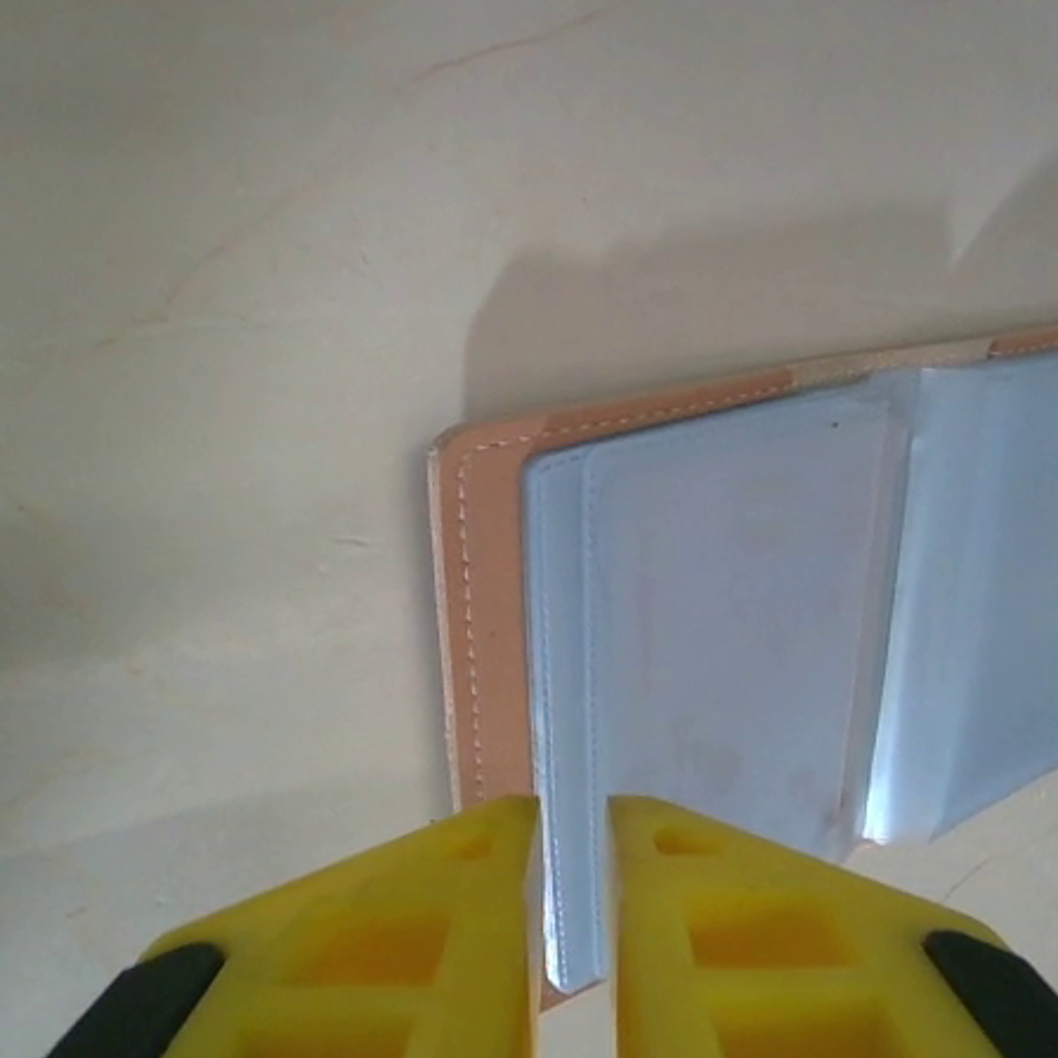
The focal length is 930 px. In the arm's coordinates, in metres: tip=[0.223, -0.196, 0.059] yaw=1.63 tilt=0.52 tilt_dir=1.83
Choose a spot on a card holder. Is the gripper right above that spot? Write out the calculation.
Card holder: pixel (823, 605)
Going straight down, the gripper lands at: (431, 670)
Error right in the picture ≈ 0.064 m
Error up in the picture ≈ -0.004 m
Picture right, in the arm's axes = (cos(yaw), sin(yaw)) = (cos(1.63), sin(1.63)) = (-0.059, 0.998)
Picture up, in the arm's axes = (-sin(yaw), cos(yaw)) = (-0.998, -0.059)
Move = error right · picture right + error up · picture up = 0.064 · (-0.059, 0.998) + (-0.004) · (-0.998, -0.059) = (0.000, 0.064) m
Target = tip + move = (0.223, -0.196) + (0.000, 0.064) = (0.223, -0.132) m
Distance to move = √(0.000² + 0.064²) = 0.064 m
Lined up (within 0.02 m)? 0.064 ≥ 0.02, so no
